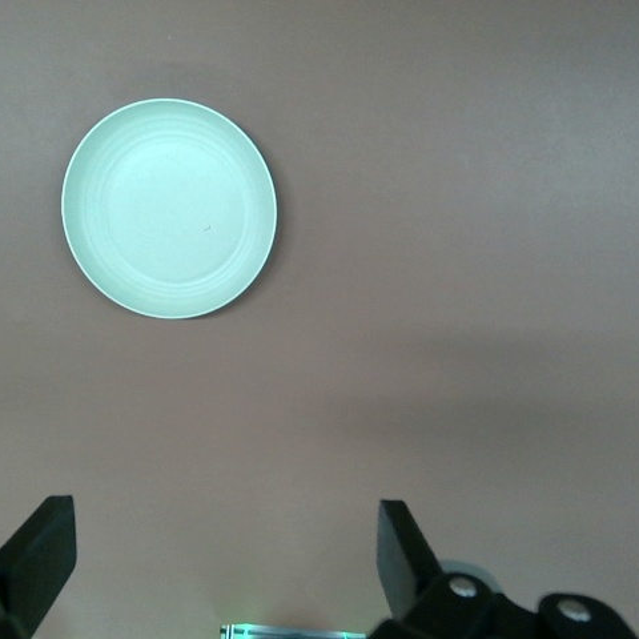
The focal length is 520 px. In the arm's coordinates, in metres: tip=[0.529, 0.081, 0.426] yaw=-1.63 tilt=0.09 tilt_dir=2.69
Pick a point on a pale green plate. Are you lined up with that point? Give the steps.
Pale green plate: pixel (171, 208)
Spot straight below the gripper: (265, 300)
Gap right in the picture ≈ -0.101 m
Gap up in the picture ≈ 0.102 m
Picture right, in the arm's axes = (cos(yaw), sin(yaw)) = (cos(-1.63), sin(-1.63)) = (-0.059, -0.998)
Picture up, in the arm's axes = (-sin(yaw), cos(yaw)) = (0.998, -0.059)
Move = gap right · picture right + gap up · picture up = -0.101 · (-0.059, -0.998) + 0.102 · (0.998, -0.059) = (0.108, 0.095) m
Target = tip + move = (0.529, 0.081) + (0.108, 0.095) = (0.637, 0.176) m
Length of the move = √(0.108² + 0.095²) = 0.144 m
Lined up (within 0.02 m)? 0.144 ≥ 0.02, so no
